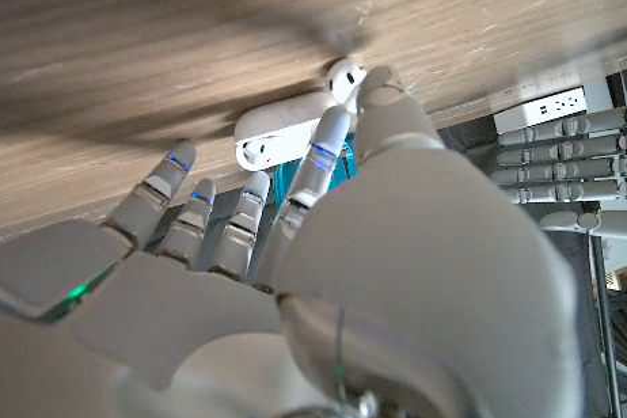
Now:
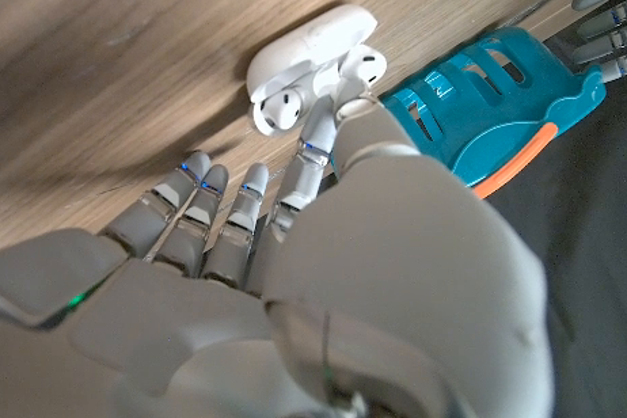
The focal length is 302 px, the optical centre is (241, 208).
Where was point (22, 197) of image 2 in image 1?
[32, 157]
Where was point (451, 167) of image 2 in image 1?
hidden
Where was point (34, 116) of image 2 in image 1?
[93, 113]
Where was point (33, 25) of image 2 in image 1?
[139, 72]
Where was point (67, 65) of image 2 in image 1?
[140, 93]
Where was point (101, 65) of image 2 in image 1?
[160, 96]
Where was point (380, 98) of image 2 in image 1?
hidden
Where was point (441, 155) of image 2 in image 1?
hidden
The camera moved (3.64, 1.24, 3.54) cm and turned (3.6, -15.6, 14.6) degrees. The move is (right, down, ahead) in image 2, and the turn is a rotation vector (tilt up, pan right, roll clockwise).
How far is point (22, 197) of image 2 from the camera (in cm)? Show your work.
Same point in image 1: (32, 157)
Lens distortion: small
Without the rotation = (32, 157) rotated by (-3.6, 15.6, -14.6) degrees = (134, 219)
Parallax in x = 134 - 22 = 112 px
Pixels from centre = 134 - 241 = -107 px
Depth = (focal length · move right - pixels from centre · move ahead) / parallax = (302 · 3.64 - (-107) · 3.54) / 112 = (1099.28 - (-378.78)) / 112 = 1478.06 / 112 = 13.2 cm
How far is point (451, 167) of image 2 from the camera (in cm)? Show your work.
Same point in image 1: hidden, so can't triangulate
Depth ≈ 24.6 cm
